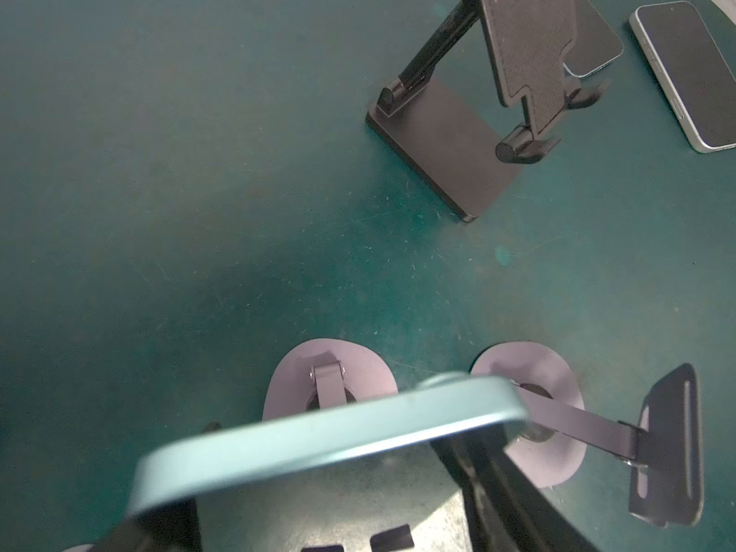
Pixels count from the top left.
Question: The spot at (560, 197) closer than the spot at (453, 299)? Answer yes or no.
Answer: no

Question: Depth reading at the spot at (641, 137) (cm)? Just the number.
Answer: 29.7

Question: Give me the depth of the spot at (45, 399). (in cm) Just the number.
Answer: 15.9

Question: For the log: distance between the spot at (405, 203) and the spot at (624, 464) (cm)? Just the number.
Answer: 21.6

